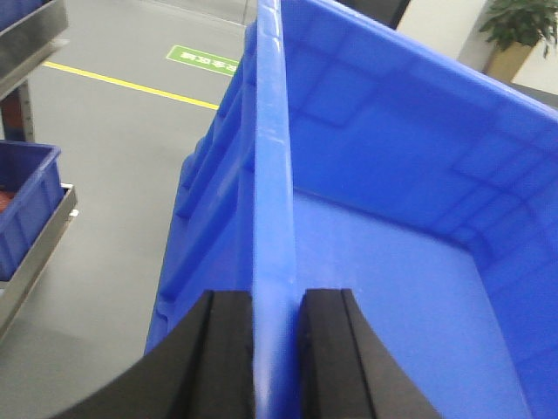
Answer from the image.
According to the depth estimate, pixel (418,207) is 0.426 m from the camera.
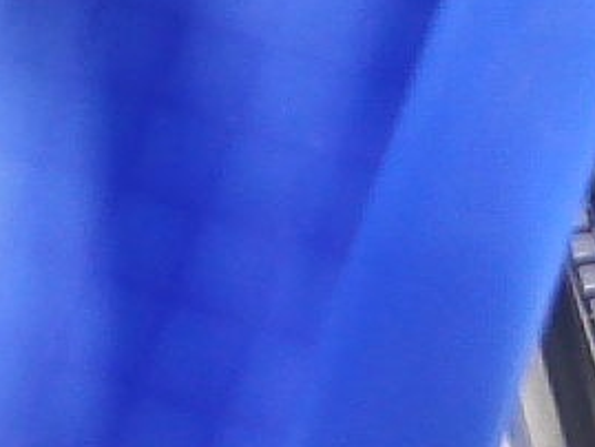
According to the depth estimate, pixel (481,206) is 0.093 m from the camera.
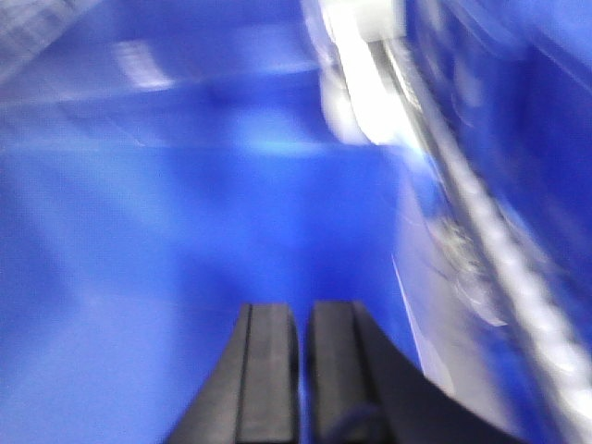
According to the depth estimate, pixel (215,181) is 0.365 m from the camera.
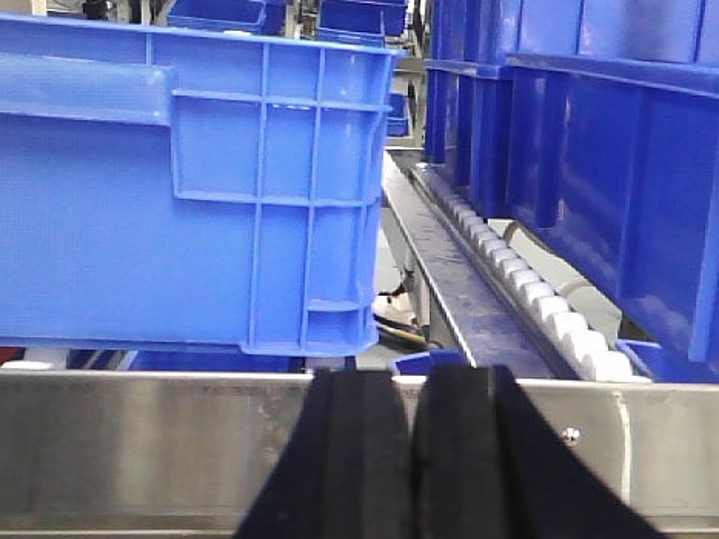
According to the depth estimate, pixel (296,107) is 0.353 m from the camera.
